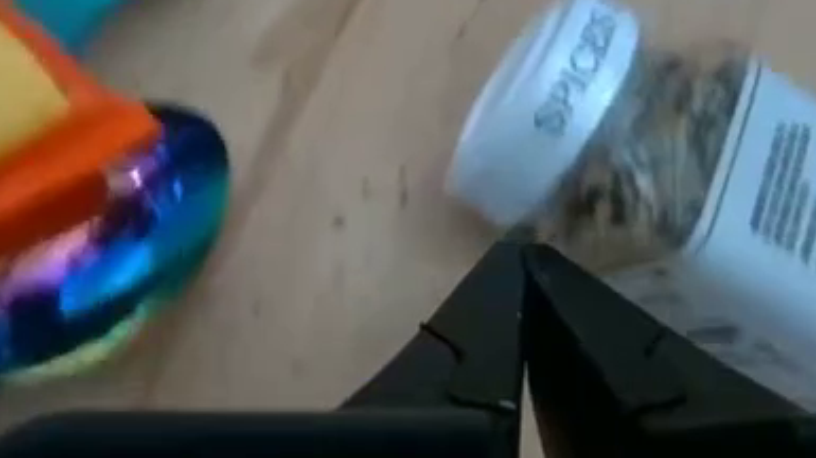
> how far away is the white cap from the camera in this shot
About 105 mm
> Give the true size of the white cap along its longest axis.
About 42 mm
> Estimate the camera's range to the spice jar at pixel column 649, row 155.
About 108 mm
